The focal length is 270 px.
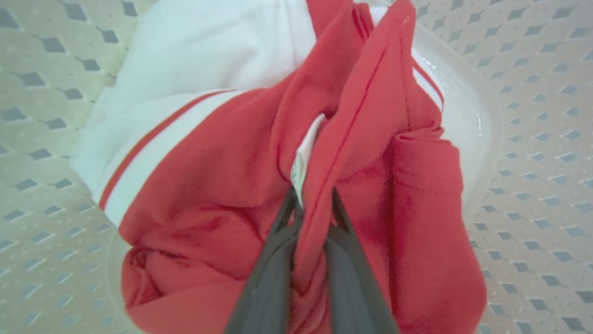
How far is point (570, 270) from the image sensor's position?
0.101 m

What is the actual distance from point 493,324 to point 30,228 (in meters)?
0.212

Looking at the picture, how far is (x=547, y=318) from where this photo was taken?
10.2cm

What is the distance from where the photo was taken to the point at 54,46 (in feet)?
0.288

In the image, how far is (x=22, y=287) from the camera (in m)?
0.118

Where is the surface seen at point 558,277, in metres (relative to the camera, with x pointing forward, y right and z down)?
(0.104, 0.109, 0.046)

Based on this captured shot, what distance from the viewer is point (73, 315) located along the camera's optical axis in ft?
0.447

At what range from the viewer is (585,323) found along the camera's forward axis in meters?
0.089

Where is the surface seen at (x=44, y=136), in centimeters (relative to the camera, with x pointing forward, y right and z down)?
(10.2, -9.5, -1.2)

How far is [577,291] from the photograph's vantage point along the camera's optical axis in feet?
0.315

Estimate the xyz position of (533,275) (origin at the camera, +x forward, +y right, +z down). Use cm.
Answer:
(11.4, 10.7, 4.9)

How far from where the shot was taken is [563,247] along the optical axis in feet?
0.348

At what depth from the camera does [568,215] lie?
10.8cm
